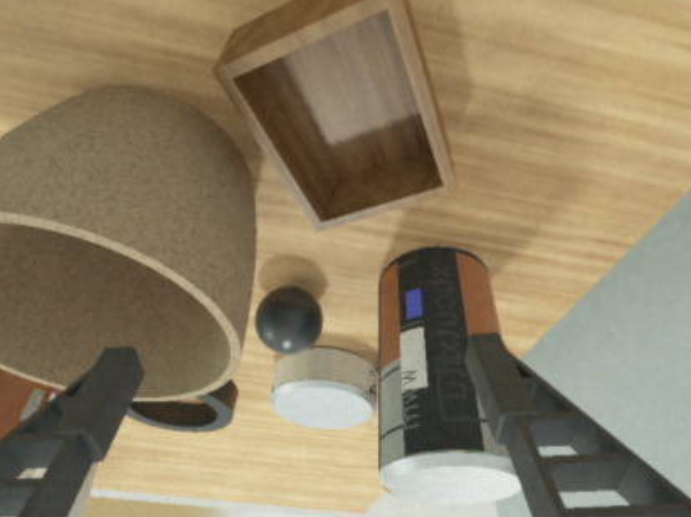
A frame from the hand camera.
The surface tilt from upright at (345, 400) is 89°.
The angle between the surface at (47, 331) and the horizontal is 88°.
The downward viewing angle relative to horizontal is 43°.
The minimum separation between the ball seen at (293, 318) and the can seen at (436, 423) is 0.036 meters.
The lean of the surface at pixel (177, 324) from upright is 6°.
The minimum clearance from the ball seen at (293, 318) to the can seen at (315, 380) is 0.039 meters.
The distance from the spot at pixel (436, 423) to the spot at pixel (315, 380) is 0.148 meters.
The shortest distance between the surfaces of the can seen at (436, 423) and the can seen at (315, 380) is 0.065 meters.
